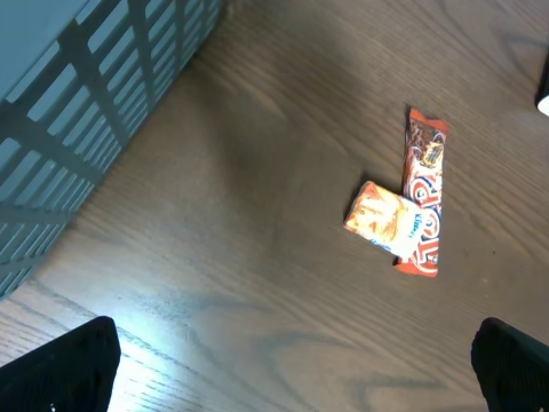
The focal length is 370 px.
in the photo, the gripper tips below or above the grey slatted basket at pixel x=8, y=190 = below
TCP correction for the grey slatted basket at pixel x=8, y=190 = left: 13.5 centimeters; up: 0.3 centimeters
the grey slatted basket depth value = 17.4 centimeters
